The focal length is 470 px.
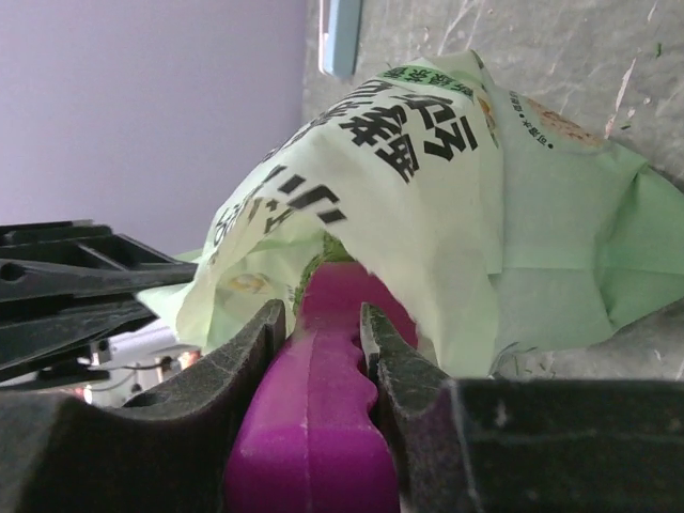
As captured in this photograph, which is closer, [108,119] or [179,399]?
[179,399]

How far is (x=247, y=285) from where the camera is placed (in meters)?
0.163

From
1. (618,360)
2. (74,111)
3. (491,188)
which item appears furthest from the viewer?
(74,111)

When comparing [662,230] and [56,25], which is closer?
[662,230]

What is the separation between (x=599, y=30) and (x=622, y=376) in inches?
7.20

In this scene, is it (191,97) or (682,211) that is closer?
(682,211)

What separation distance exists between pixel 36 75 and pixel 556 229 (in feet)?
2.061

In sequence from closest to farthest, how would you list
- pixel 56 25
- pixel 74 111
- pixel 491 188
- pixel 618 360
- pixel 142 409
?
1. pixel 142 409
2. pixel 491 188
3. pixel 618 360
4. pixel 56 25
5. pixel 74 111

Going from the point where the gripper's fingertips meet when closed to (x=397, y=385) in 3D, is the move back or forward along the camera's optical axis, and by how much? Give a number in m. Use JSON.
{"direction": "back", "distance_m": 0.069}

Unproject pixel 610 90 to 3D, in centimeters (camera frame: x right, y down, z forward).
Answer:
(13.8, -8.5, 23.5)

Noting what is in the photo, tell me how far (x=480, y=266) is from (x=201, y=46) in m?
0.580

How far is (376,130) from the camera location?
0.145 m

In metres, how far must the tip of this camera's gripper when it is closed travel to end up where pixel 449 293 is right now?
0.041

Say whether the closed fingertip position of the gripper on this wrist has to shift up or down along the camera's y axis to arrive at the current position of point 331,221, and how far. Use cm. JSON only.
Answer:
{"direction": "up", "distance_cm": 2.8}

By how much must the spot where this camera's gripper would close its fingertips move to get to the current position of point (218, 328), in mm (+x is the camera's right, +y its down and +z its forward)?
(-37, 6, 7)

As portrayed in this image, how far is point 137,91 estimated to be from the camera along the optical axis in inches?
23.90

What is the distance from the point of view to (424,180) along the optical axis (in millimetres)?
144

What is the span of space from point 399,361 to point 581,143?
0.152m

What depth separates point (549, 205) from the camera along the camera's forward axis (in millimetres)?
180

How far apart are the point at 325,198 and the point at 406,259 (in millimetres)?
31

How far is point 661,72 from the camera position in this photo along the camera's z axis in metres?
0.211

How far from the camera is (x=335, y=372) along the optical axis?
0.096m

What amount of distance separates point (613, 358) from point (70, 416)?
27.4 centimetres

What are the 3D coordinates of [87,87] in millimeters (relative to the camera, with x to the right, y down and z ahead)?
(-324, -215, 584)

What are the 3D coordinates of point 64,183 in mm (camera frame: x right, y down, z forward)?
(-374, -99, 622)

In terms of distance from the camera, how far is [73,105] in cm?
58.7

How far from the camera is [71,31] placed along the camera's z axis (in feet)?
1.811
